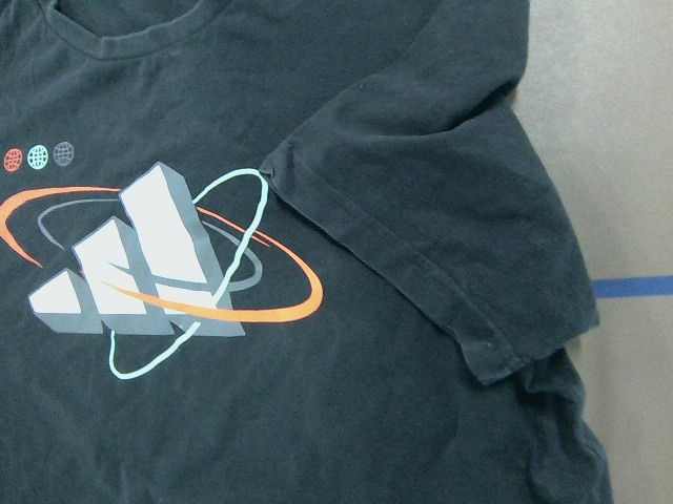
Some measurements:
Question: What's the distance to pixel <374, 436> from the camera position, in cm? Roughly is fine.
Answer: about 27 centimeters

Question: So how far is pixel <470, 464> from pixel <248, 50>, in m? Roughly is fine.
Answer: about 0.28 meters

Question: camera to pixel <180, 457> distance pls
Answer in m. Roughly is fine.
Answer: about 0.30 meters

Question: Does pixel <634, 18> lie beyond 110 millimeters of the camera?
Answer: yes

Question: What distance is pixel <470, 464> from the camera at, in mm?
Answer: about 257 millimeters

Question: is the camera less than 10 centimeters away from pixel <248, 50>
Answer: no

